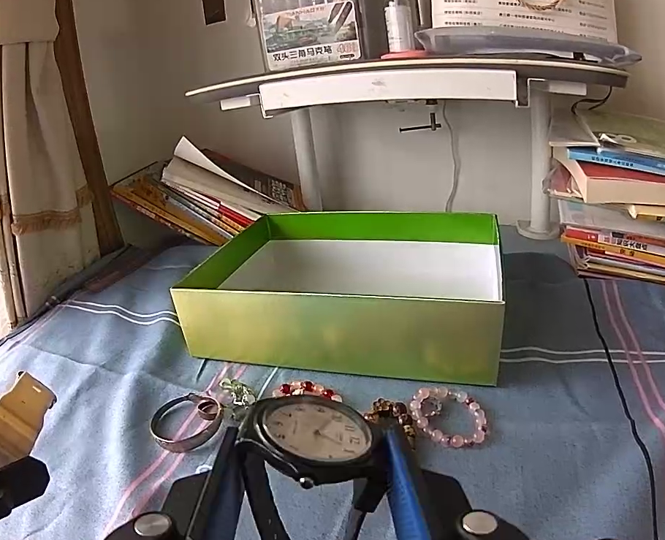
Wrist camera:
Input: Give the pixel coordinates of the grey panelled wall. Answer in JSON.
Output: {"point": null}
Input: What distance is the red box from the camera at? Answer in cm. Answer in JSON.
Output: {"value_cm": null}
